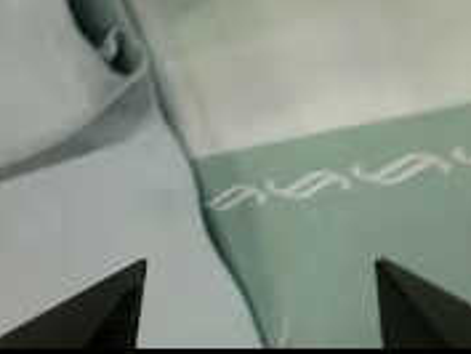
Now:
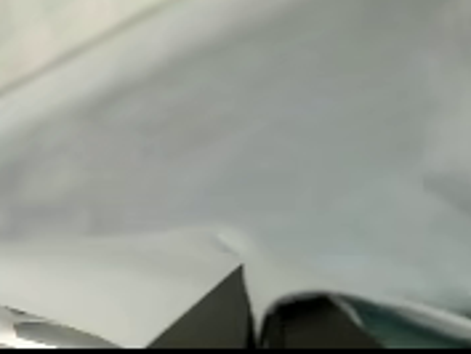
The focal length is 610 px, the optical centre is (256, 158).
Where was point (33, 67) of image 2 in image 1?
out of view
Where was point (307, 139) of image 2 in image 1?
out of view
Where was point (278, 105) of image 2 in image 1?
out of view
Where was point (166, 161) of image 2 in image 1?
out of view
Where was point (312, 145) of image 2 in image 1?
out of view
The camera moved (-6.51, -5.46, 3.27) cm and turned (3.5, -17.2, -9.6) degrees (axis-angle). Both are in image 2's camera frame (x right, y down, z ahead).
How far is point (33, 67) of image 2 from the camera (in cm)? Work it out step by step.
In image 1: out of view, so can't triangulate
Depth by eye ≈ 41.7 cm
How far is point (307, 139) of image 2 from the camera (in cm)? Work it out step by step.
In image 1: out of view, so can't triangulate
Depth by eye ≈ 27.1 cm
